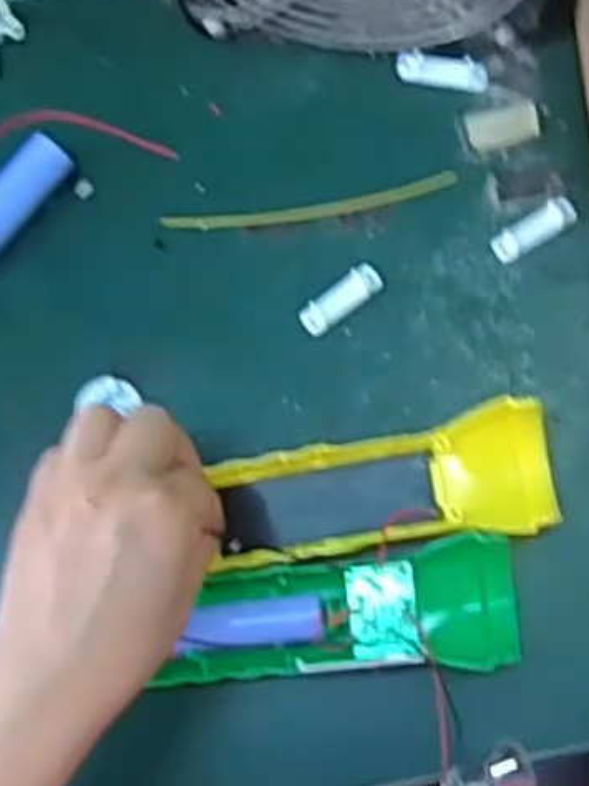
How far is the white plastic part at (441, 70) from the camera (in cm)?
46.9
